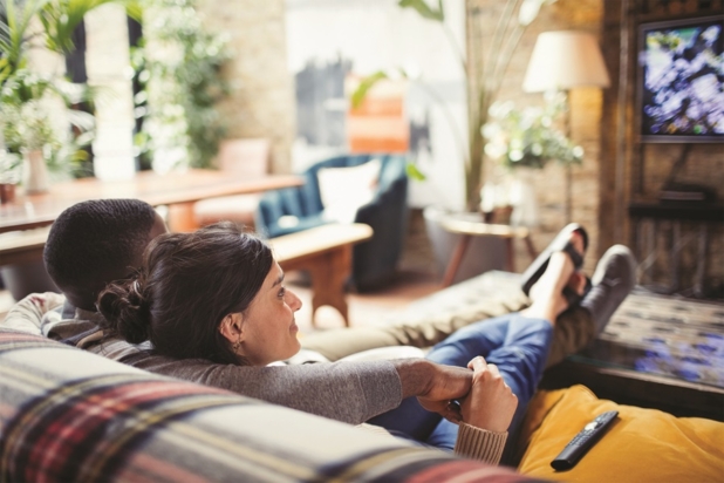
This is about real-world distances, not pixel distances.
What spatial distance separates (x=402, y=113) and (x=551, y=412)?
3.84m

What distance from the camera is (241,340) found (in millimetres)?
1244

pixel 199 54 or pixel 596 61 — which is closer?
pixel 596 61

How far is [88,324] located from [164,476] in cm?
79

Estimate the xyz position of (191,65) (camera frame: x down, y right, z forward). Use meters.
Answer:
(-1.53, -1.48, 6.02)

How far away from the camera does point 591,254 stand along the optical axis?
4.45m

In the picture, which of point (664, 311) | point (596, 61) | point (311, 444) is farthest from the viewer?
point (596, 61)

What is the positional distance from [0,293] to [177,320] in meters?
4.60

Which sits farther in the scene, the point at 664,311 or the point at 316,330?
the point at 316,330

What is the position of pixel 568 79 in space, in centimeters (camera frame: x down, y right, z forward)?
(-89, 114, 381)

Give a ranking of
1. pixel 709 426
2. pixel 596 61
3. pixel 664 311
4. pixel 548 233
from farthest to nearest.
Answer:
pixel 548 233 > pixel 596 61 > pixel 664 311 > pixel 709 426

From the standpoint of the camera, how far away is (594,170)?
436 cm

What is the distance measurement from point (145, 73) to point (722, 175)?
4.59m

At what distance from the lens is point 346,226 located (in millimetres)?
4297

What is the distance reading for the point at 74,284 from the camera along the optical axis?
1.42m

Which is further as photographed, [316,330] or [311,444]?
[316,330]

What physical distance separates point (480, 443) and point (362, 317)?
2997 millimetres

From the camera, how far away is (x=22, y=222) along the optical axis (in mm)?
2850

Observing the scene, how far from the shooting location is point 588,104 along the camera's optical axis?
4.32 m

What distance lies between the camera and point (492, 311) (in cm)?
240

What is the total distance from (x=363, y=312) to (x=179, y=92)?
2.90 meters

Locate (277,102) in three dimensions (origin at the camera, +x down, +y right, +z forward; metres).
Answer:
(-1.21, -0.74, 6.04)

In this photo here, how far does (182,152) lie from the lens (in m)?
6.19
